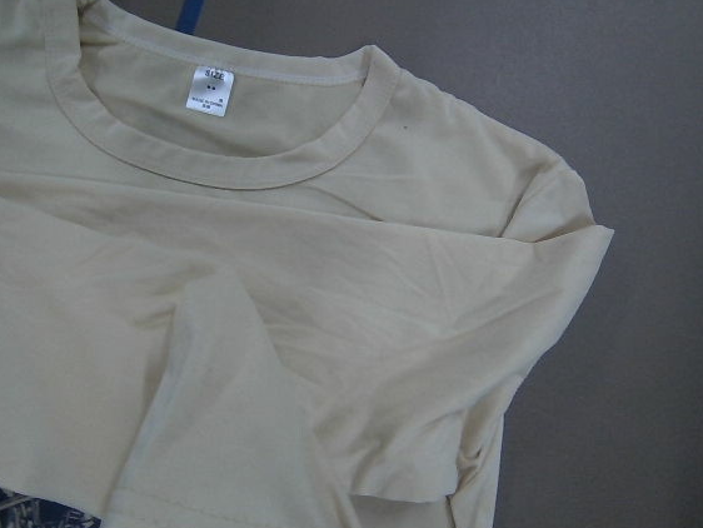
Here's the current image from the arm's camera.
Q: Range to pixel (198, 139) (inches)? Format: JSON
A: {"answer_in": 12.2}
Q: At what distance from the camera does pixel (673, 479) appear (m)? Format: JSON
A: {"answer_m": 0.298}
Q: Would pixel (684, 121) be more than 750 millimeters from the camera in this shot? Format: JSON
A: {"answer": false}
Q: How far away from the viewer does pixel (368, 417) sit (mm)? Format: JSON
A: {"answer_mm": 291}
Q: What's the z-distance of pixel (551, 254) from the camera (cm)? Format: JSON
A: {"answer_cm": 30.3}
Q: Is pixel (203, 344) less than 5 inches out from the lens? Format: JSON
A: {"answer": false}
